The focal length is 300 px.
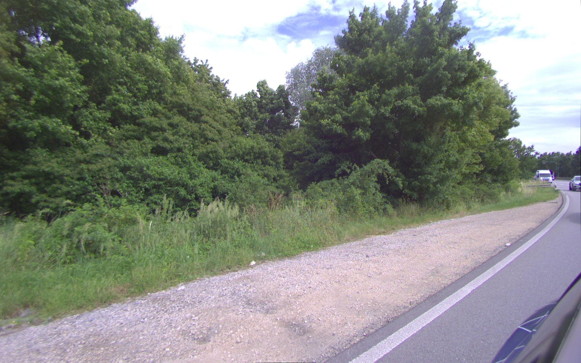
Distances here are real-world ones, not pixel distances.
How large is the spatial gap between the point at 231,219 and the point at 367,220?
5341mm

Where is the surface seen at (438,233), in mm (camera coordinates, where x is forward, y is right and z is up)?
(8664, 4389, -1529)

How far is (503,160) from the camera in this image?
20538mm

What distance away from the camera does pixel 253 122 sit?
92.5 ft

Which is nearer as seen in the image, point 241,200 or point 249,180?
point 241,200

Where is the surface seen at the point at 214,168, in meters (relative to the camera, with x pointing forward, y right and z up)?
(10.89, -2.62, 0.34)

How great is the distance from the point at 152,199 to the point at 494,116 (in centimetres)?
2061

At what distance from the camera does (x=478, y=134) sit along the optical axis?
18084 mm

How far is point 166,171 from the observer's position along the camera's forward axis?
875 cm

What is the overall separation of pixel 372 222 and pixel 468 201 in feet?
39.1

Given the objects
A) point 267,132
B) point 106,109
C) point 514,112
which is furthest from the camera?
point 267,132

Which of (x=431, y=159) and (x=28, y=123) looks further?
(x=431, y=159)

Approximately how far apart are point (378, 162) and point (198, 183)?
827 centimetres

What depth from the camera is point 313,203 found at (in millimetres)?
10885

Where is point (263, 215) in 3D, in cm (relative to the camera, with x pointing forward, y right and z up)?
(927, -73, -110)

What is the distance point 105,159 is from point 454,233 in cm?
1022

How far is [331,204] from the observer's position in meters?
10.5

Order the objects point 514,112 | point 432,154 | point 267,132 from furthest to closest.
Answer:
1. point 267,132
2. point 514,112
3. point 432,154

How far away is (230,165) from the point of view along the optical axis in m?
10.5

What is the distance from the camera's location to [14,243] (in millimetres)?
4878

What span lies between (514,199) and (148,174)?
793 inches

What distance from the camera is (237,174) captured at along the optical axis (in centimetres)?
1063

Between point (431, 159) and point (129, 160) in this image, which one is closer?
point (129, 160)
